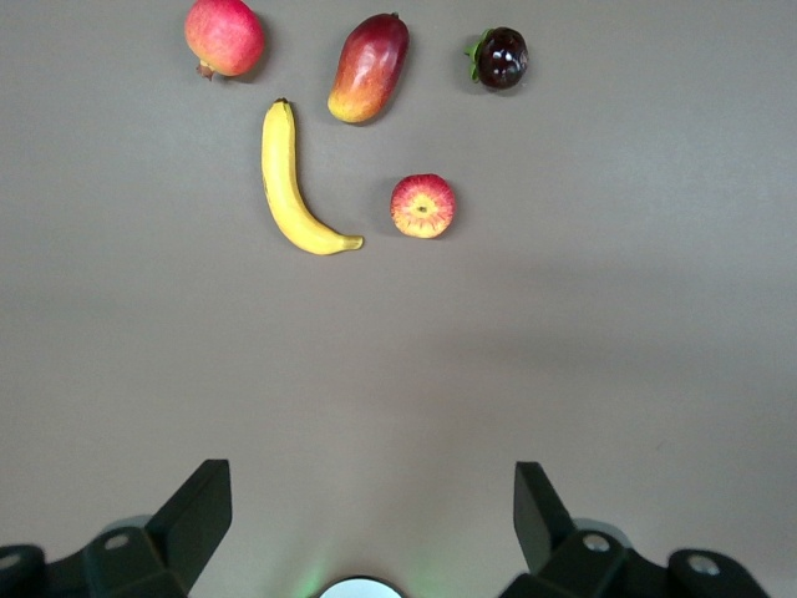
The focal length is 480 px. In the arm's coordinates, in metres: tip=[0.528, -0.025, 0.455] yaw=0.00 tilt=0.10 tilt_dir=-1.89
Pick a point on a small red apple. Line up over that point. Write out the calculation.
Small red apple: at (421, 202)
Going straight down, the gripper lands at: (405, 286)
Offset right in the image ≈ 0.021 m
Offset up in the image ≈ 0.104 m
Image right, in the arm's axes = (cos(yaw), sin(yaw)) = (cos(0.00), sin(0.00)) = (1.000, 0.000)
Image up, in the arm's axes = (-sin(yaw), cos(yaw)) = (0.000, 1.000)
Move = offset right × image right + offset up × image up = 0.021 × (1.000, 0.000) + 0.104 × (0.000, 1.000) = (0.021, 0.104) m
New position = tip + move = (0.528, -0.025) + (0.021, 0.104) = (0.549, 0.079) m
Length of the move = √(0.021² + 0.104²) = 0.106 m
Lined up before the move (within 0.02 m)? 0.106 ≥ 0.02, so no
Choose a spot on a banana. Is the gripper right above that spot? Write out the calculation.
Banana: at (311, 236)
Going straight down, the gripper lands at: (405, 286)
Offset right in the image ≈ -0.110 m
Offset up in the image ≈ 0.068 m
Image right, in the arm's axes = (cos(yaw), sin(yaw)) = (cos(0.00), sin(0.00)) = (1.000, 0.000)
Image up, in the arm's axes = (-sin(yaw), cos(yaw)) = (0.000, 1.000)
Move = offset right × image right + offset up × image up = -0.110 × (1.000, 0.000) + 0.068 × (0.000, 1.000) = (-0.110, 0.068) m
New position = tip + move = (0.528, -0.025) + (-0.110, 0.068) = (0.418, 0.043) m
Length of the move = √((-0.110)² + 0.068²) = 0.129 m
Lined up (within 0.02 m)? 0.129 ≥ 0.02, so no
